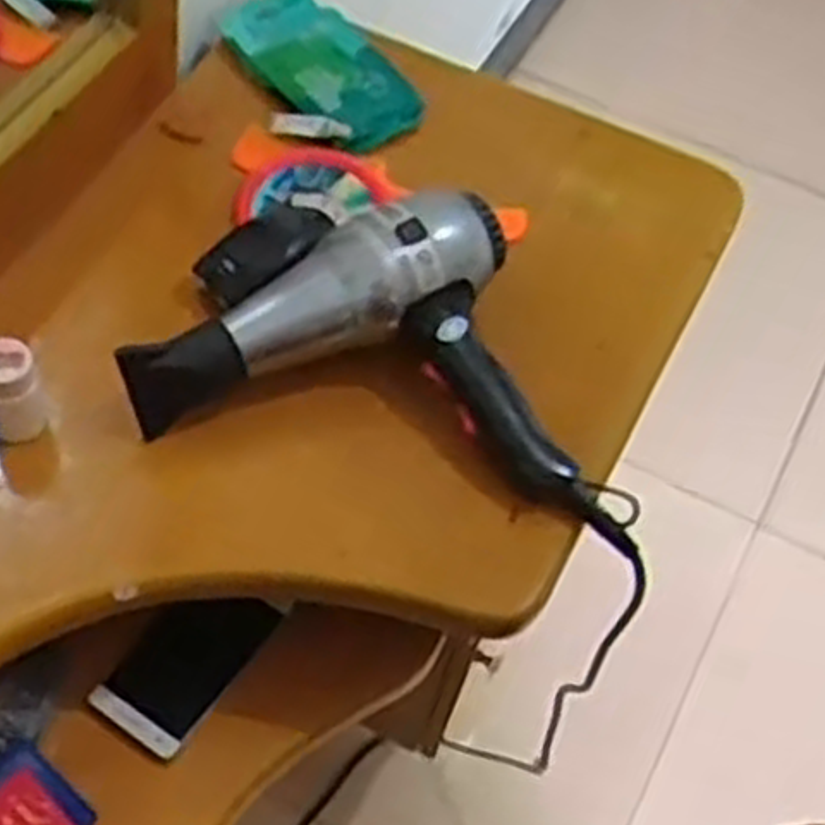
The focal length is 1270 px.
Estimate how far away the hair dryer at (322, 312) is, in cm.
78.6
